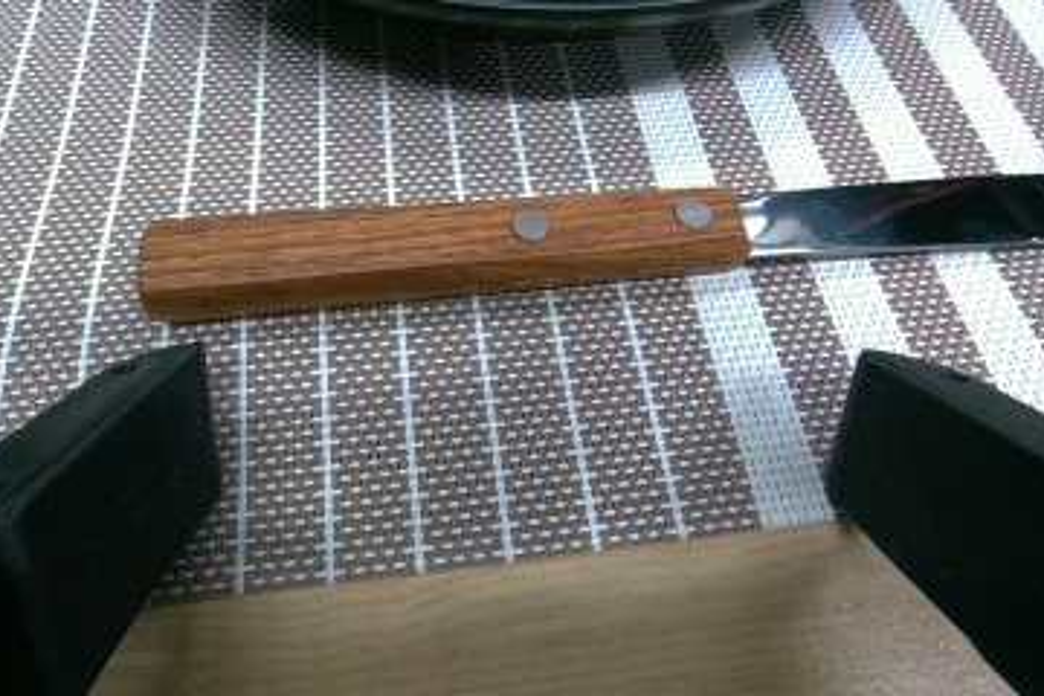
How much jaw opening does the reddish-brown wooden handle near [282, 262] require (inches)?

0.6

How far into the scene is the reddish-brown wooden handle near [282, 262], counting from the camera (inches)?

3.8

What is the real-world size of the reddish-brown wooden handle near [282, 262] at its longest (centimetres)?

9.5

